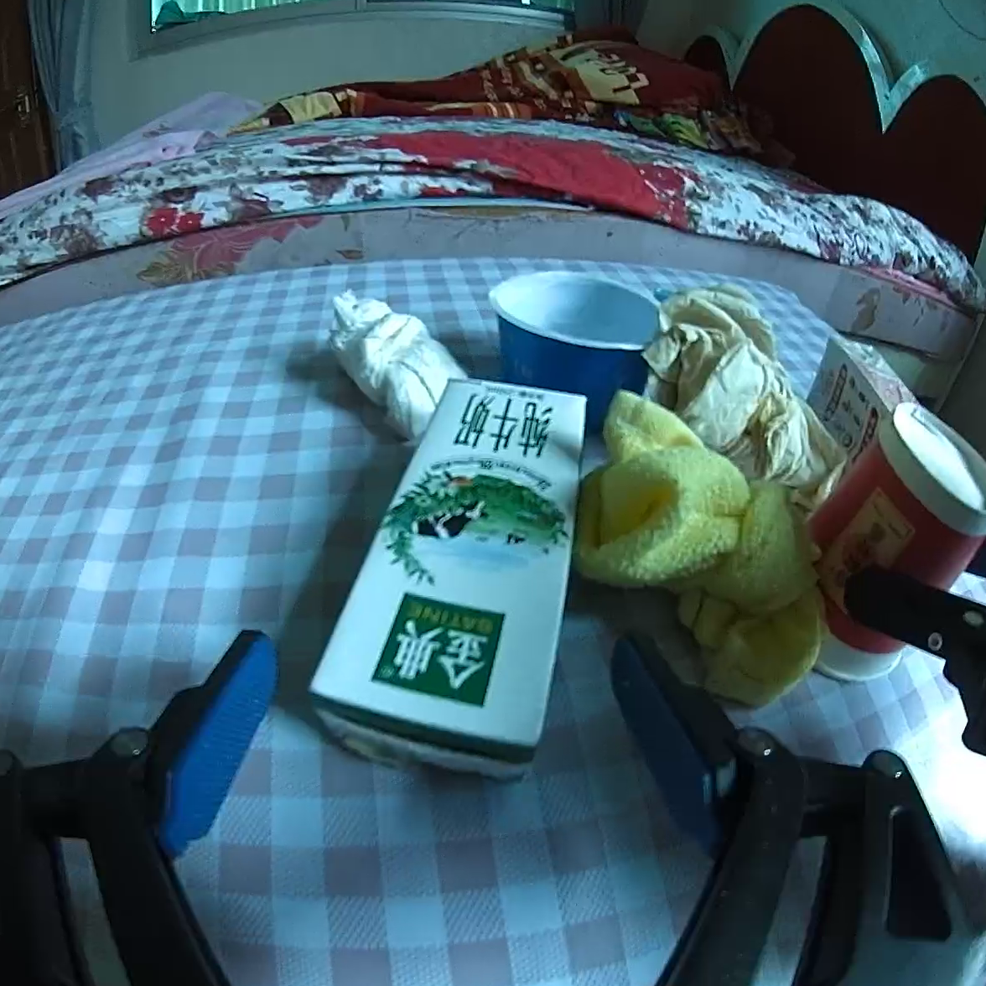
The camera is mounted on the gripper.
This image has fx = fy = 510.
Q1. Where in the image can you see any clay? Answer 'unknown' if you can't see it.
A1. unknown

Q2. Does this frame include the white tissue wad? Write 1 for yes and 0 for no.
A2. 1

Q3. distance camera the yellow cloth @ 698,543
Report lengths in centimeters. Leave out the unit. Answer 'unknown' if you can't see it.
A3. 12.5

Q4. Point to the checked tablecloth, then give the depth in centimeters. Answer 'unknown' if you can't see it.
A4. 36,518, 18.4cm

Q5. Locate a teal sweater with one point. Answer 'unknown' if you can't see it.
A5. unknown

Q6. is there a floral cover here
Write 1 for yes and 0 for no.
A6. 1

